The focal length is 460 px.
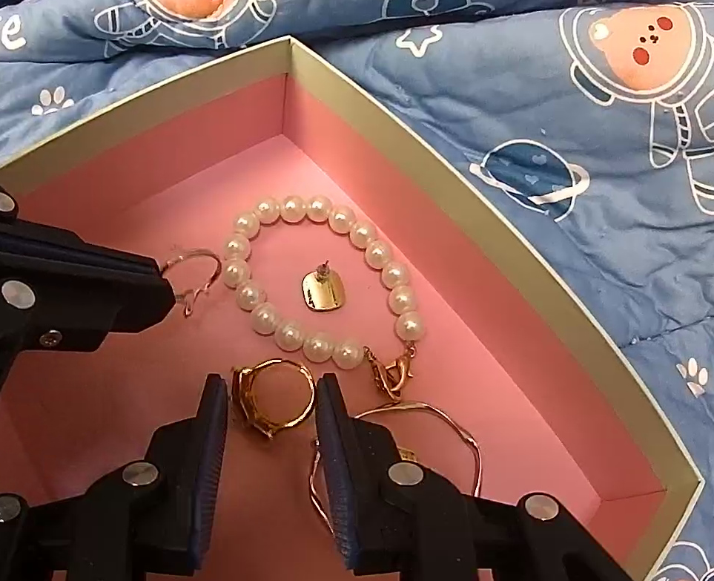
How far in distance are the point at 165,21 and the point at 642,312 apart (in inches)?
9.83

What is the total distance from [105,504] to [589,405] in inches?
5.09

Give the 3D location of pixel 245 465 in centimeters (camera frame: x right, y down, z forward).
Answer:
(-3.1, 5.1, 12.3)

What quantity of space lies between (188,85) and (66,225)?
0.064 m

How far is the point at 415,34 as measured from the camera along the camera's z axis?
0.183 meters

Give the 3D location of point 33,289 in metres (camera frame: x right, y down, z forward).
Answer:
(-0.061, 0.000, 0.071)

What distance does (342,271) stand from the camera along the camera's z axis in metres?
0.156

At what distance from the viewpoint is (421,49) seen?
18.2 centimetres

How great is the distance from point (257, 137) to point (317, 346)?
0.289 ft

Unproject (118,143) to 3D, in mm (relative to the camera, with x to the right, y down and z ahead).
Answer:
(-74, -46, 123)

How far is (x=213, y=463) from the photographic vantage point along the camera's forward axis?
87 mm

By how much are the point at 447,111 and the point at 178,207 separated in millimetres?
125

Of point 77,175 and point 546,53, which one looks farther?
point 546,53

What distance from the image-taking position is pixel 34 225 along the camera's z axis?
0.272 feet

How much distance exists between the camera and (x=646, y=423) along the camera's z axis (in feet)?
0.352

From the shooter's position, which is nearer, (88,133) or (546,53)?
(88,133)

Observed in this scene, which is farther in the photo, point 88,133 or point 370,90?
point 370,90

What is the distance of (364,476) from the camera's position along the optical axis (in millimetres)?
83

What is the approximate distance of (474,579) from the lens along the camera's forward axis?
0.057 meters

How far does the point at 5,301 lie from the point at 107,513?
0.041 metres

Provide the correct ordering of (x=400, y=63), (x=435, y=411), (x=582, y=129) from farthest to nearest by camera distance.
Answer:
(x=400, y=63)
(x=582, y=129)
(x=435, y=411)

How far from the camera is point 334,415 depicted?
10.4cm

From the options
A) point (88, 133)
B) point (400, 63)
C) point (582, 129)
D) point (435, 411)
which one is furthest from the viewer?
point (400, 63)
